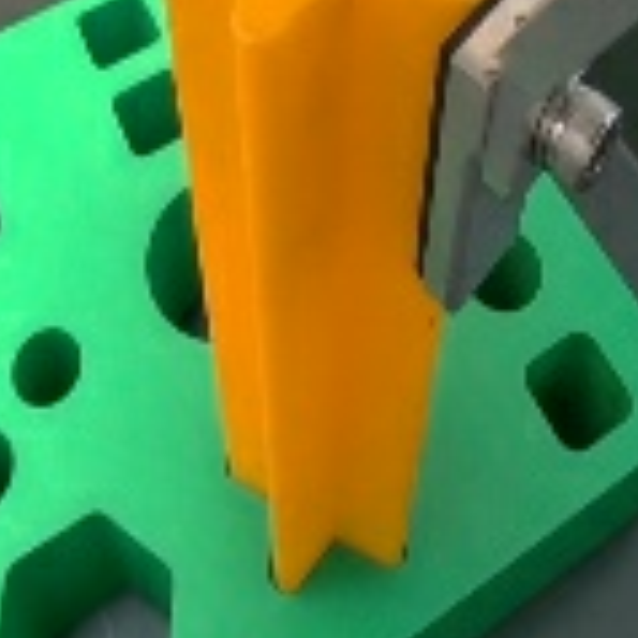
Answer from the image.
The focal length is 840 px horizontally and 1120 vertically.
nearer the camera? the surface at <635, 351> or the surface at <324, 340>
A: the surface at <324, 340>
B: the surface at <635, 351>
A: the surface at <324, 340>
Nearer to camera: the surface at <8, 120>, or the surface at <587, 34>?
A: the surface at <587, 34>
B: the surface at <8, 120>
A: the surface at <587, 34>
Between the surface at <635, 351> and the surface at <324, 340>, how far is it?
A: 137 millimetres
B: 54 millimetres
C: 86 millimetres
A: 137 millimetres
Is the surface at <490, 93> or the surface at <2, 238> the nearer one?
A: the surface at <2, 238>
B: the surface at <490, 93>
B: the surface at <490, 93>
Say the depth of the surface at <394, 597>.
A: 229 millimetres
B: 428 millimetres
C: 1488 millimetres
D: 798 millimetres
A: 229 millimetres
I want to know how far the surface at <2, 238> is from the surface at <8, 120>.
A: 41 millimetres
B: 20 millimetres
A: 41 millimetres
